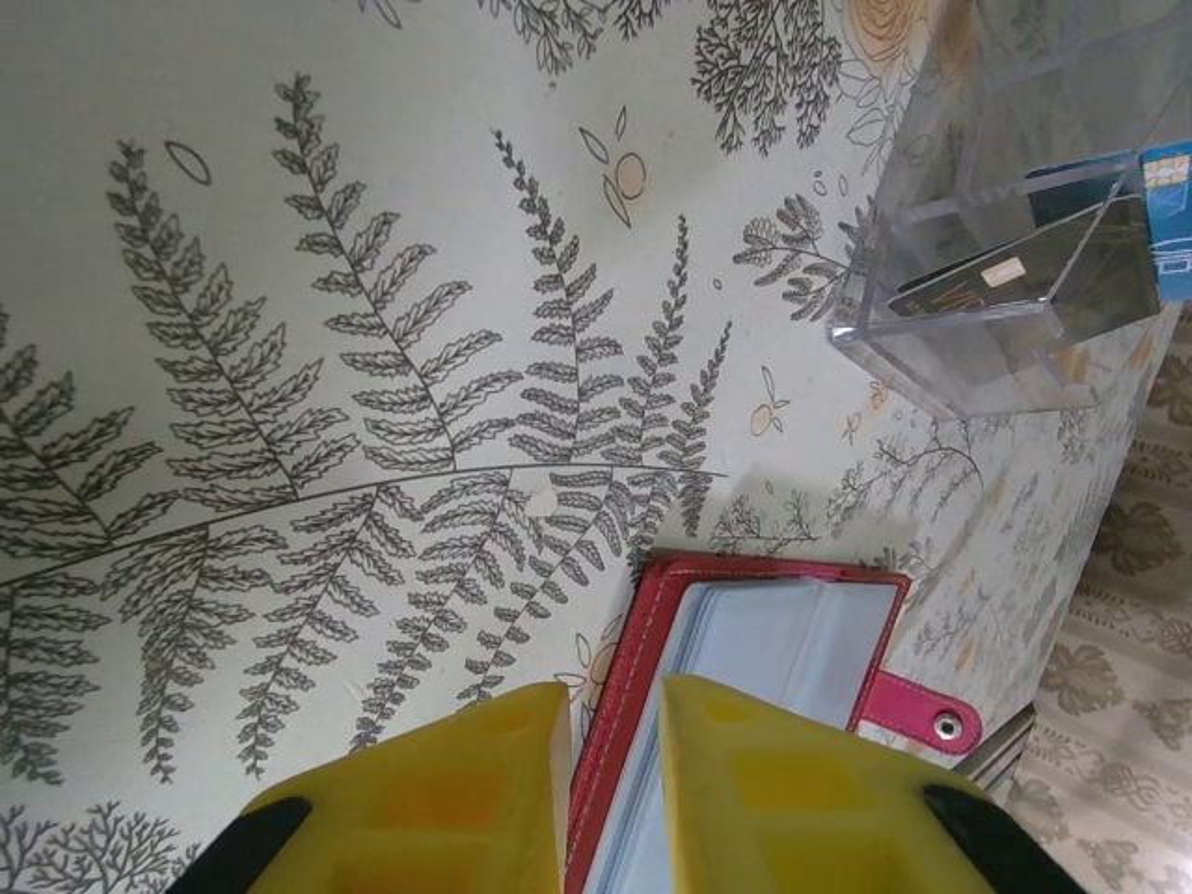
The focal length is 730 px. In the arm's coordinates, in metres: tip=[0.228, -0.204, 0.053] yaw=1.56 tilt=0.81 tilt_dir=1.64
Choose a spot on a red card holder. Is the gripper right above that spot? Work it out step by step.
Red card holder: pixel (924, 716)
Going straight down, the gripper lands at: (440, 596)
Gap right in the image ≈ 0.187 m
Gap up in the image ≈ -0.138 m
Image right, in the arm's axes = (cos(yaw), sin(yaw)) = (cos(1.56), sin(1.56)) = (0.011, 1.000)
Image up, in the arm's axes = (-sin(yaw), cos(yaw)) = (-1.000, 0.011)
Move = gap right × image right + gap up × image up = 0.187 × (0.011, 1.000) + (-0.138) × (-1.000, 0.011) = (0.140, 0.185) m
New position = tip + move = (0.228, -0.204) + (0.140, 0.185) = (0.368, -0.019) m
Length of the move = √(0.140² + 0.185²) = 0.232 m
Lined up (within 0.02 m)? 0.232 ≥ 0.02, so no
